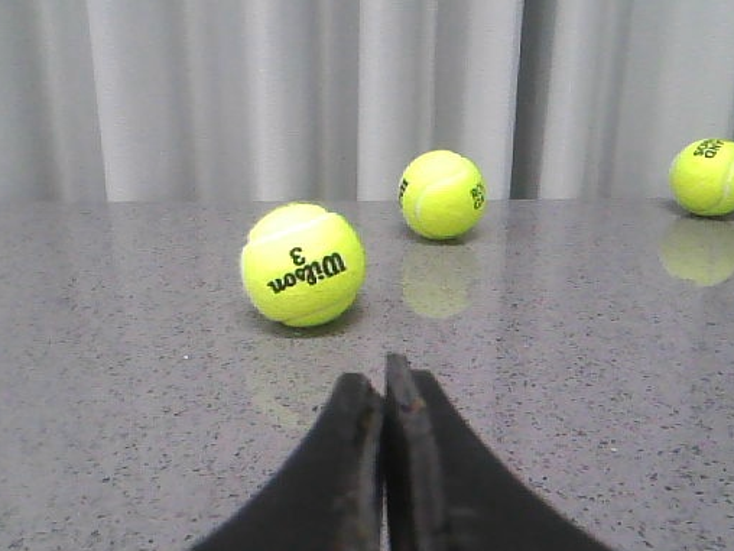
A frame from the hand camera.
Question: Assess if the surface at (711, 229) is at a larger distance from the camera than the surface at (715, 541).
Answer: Yes

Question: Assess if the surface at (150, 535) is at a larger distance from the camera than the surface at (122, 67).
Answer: No

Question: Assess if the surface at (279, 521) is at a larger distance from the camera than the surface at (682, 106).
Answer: No

